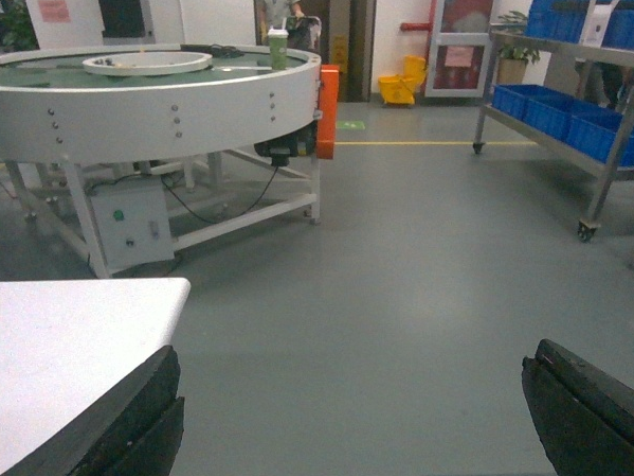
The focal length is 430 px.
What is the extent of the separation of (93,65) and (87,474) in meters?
2.230

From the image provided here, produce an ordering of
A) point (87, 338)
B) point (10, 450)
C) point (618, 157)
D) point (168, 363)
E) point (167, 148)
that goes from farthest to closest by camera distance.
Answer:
1. point (618, 157)
2. point (167, 148)
3. point (87, 338)
4. point (10, 450)
5. point (168, 363)

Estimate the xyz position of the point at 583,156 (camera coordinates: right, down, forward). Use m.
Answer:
(1.411, -0.432, 2.265)

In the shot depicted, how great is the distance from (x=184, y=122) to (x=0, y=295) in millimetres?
1045

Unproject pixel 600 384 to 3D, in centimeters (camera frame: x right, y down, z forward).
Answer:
(5.4, 2.8, 7.9)

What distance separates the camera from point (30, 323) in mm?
501

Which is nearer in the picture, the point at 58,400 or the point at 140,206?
the point at 58,400

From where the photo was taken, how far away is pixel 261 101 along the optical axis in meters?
1.634

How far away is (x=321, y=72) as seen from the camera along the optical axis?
202.7 cm

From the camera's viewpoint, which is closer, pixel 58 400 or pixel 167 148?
pixel 58 400

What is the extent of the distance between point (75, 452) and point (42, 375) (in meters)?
0.449

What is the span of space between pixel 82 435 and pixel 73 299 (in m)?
0.544

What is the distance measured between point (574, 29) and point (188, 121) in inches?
91.51

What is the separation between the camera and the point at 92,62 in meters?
2.034

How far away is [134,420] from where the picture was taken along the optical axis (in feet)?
0.256

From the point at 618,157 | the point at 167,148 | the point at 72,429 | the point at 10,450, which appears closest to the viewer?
the point at 72,429

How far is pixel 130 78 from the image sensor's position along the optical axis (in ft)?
6.006

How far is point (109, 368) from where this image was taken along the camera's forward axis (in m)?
0.438

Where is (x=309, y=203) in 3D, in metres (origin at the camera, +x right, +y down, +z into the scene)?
(-0.040, -0.187, 2.323)

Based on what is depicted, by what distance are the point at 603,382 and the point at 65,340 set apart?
1.725 feet

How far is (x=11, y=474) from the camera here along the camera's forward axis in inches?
2.47

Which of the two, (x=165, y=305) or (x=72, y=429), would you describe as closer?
(x=72, y=429)

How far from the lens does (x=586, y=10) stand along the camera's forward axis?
237.8 cm
